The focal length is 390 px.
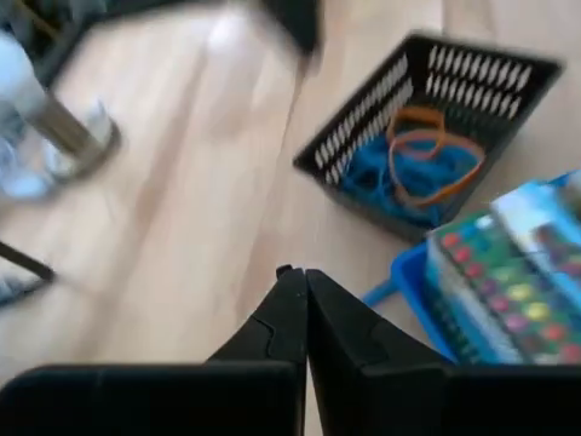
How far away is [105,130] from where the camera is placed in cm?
43.7

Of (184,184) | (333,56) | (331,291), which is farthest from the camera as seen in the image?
(333,56)

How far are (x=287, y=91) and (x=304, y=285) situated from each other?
1.129ft

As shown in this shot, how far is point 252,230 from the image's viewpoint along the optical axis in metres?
0.33

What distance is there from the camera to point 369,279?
275 mm

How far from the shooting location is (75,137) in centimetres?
42.2

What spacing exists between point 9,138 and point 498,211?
0.54 metres

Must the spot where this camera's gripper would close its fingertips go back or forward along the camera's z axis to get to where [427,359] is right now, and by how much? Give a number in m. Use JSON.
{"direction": "back", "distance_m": 0.050}

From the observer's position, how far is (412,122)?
33.2cm

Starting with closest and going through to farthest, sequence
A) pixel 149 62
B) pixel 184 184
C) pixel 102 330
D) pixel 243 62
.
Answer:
pixel 102 330, pixel 184 184, pixel 243 62, pixel 149 62

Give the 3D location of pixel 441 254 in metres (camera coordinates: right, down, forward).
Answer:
(0.066, 0.016, 0.176)

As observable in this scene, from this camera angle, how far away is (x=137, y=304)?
0.32 meters

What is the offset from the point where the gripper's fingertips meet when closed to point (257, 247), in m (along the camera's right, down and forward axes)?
(-0.031, 0.004, 0.205)

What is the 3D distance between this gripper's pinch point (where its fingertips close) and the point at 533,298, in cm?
9.6

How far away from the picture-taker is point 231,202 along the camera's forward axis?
1.139 feet

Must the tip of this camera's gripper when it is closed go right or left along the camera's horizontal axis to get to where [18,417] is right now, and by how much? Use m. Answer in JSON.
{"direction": "left", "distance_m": 0.029}

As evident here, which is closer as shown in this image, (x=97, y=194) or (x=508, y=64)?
(x=508, y=64)

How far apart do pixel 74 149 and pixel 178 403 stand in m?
0.46

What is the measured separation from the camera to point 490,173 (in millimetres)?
292

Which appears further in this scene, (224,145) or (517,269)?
(224,145)

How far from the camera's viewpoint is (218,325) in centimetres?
28.8

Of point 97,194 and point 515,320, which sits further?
point 97,194

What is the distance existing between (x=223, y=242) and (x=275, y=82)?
0.628ft

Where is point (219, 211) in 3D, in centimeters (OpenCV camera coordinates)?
(-6.3, -0.6, 34.6)

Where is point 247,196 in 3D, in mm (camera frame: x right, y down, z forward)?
(-38, -19, 345)

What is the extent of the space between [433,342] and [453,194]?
11.5 centimetres

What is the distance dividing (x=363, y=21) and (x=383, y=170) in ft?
0.72
